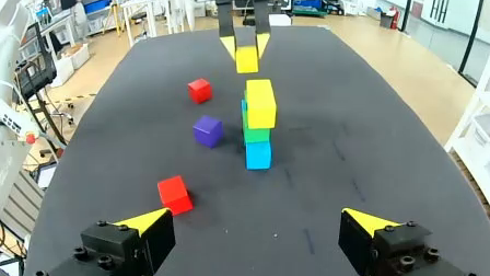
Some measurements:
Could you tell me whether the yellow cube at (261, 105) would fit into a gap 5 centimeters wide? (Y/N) Y
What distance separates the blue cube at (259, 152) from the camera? 28.6 centimeters
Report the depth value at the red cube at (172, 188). 23.5 centimeters
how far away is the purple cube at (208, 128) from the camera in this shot 31.1 centimeters
